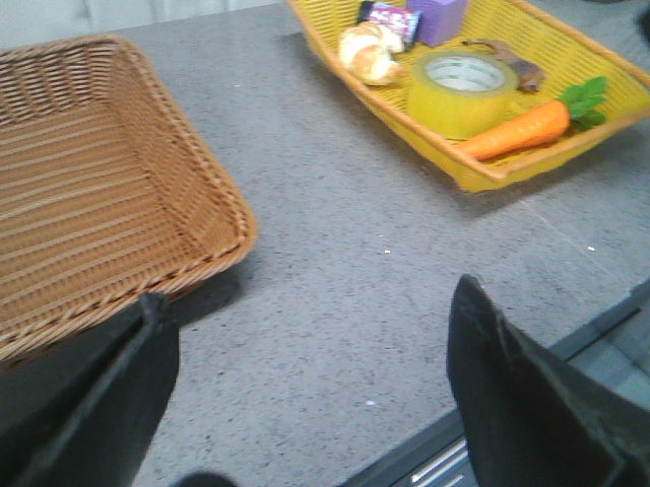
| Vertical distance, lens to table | 316 millimeters |
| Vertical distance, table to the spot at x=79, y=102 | 15 millimeters |
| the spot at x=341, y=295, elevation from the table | 0 millimeters |
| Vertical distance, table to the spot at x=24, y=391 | 247 millimeters |
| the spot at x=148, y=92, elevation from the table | 64 millimeters |
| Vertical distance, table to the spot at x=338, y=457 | 0 millimeters |
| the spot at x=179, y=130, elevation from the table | 68 millimeters |
